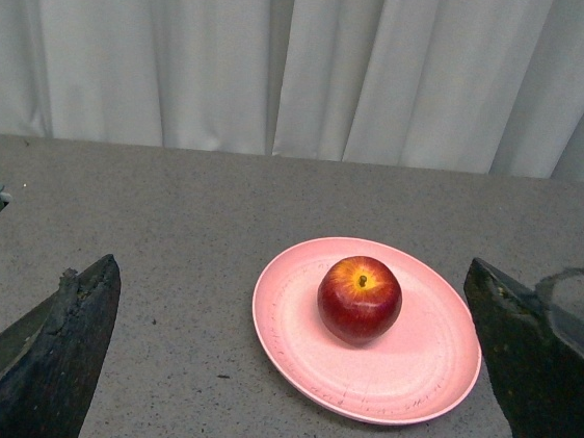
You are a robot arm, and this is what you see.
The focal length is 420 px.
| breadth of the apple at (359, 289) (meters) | 0.082 |
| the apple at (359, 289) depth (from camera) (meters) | 0.385 |
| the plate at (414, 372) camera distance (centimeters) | 38.8 |
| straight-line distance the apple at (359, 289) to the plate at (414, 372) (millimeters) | 95 |
